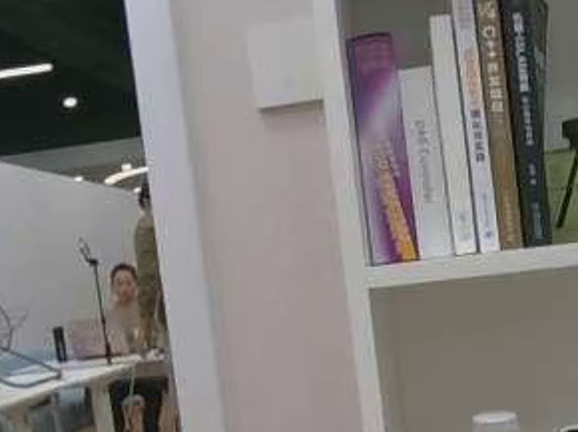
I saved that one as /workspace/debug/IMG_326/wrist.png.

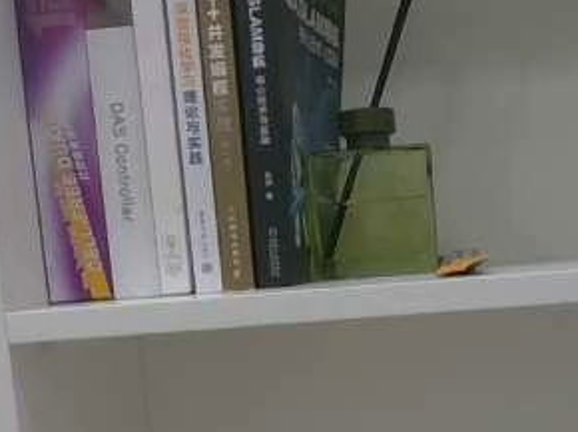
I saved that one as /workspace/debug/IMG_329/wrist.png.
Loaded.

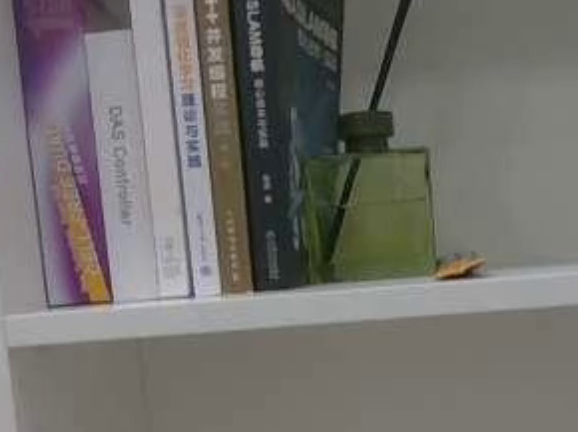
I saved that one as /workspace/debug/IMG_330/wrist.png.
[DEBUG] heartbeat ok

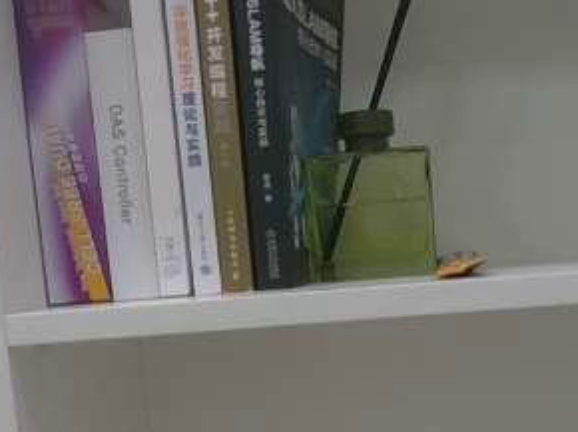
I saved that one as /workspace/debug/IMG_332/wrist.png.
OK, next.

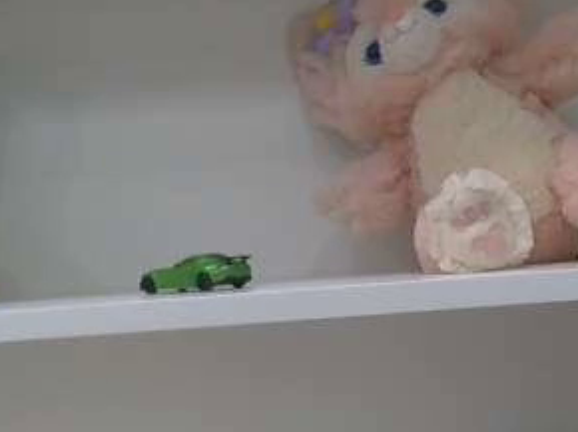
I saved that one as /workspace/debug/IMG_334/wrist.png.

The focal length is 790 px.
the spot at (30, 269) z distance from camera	72cm.
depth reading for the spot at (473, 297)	44cm.
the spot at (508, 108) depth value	57cm.
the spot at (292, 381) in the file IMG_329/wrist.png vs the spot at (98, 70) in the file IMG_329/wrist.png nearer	The spot at (98, 70) in the file IMG_329/wrist.png.
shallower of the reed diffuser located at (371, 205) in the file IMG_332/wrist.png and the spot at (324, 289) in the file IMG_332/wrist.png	The spot at (324, 289) in the file IMG_332/wrist.png.
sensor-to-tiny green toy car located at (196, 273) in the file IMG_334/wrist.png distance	52cm.
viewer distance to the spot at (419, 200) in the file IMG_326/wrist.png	70cm.
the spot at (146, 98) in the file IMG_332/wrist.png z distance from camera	51cm.
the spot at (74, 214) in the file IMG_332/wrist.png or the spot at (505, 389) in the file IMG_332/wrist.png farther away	The spot at (505, 389) in the file IMG_332/wrist.png.
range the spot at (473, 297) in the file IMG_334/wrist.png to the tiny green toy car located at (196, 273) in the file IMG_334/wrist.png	18cm.
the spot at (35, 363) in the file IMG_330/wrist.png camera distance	49cm.
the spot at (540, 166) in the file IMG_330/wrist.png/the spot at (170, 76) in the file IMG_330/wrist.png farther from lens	The spot at (540, 166) in the file IMG_330/wrist.png.
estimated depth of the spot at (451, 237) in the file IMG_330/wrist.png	67cm.
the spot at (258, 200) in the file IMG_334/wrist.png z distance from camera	70cm.
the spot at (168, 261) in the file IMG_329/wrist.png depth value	50cm.
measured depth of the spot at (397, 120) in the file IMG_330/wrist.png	68cm.
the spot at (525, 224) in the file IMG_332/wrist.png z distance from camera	66cm.
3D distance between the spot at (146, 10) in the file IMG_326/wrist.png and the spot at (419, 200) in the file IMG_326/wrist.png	43cm.
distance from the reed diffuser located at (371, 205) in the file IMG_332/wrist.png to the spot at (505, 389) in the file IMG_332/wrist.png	23cm.
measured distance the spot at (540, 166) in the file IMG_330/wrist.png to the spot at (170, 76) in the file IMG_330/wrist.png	33cm.
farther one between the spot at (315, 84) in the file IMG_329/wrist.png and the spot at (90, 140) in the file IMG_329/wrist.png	The spot at (315, 84) in the file IMG_329/wrist.png.
